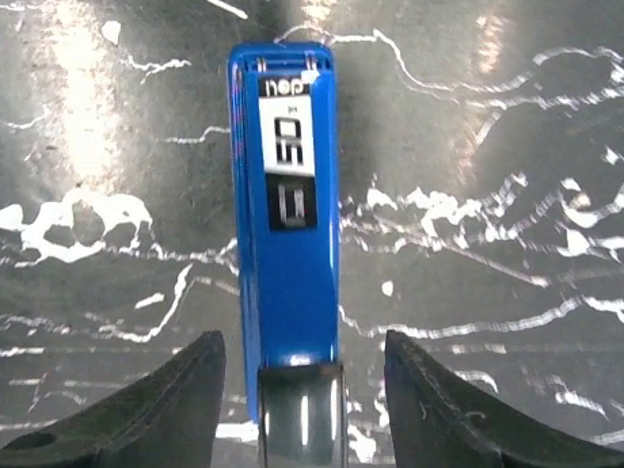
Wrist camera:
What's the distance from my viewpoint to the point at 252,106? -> The depth is 13.7 cm.
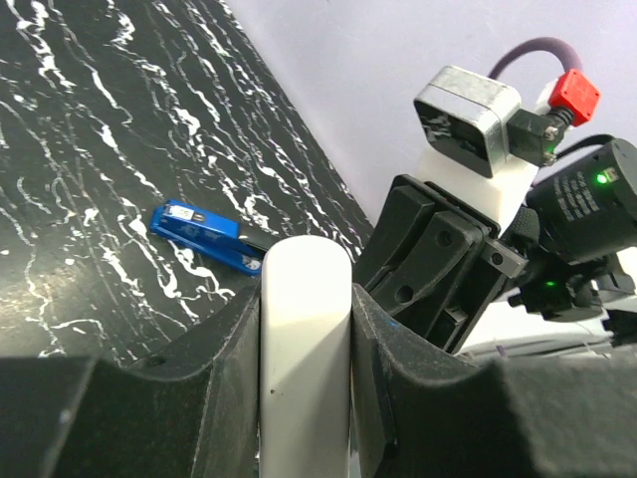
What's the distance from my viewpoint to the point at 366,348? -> The depth is 9.6 cm.
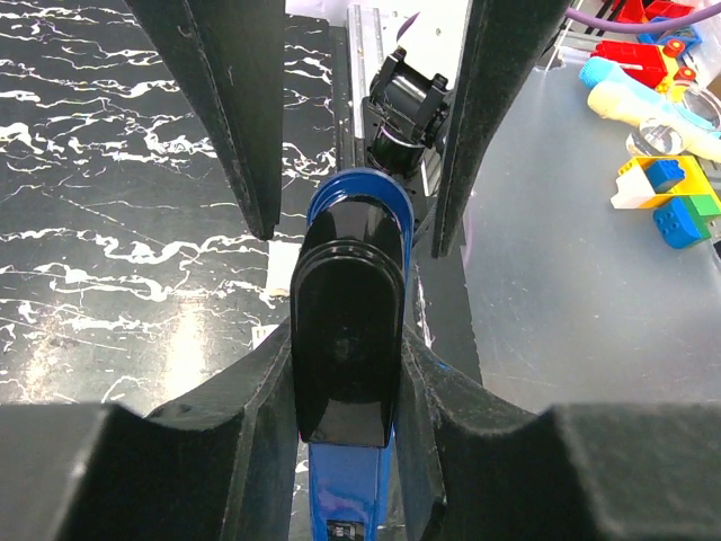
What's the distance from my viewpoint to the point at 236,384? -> The depth is 8.7 cm.
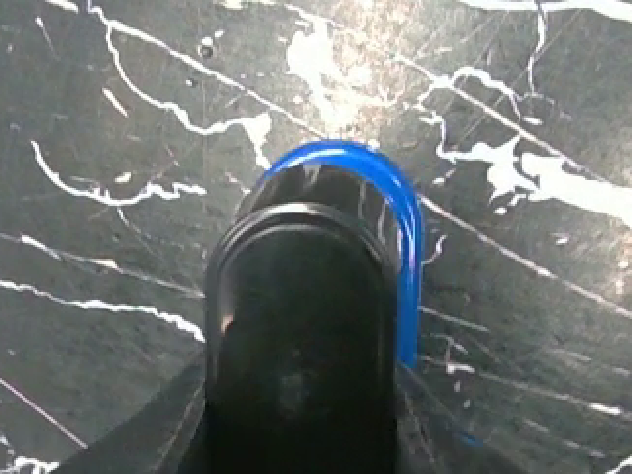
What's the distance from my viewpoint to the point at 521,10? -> The depth is 15.4 cm.
